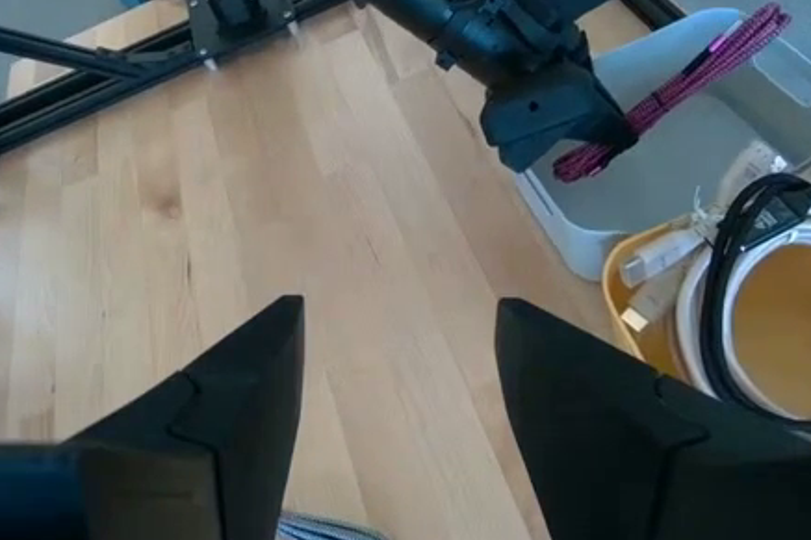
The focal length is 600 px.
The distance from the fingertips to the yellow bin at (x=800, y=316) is 381 mm.
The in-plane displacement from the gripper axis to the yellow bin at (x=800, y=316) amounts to 271 mm right and 131 mm down.
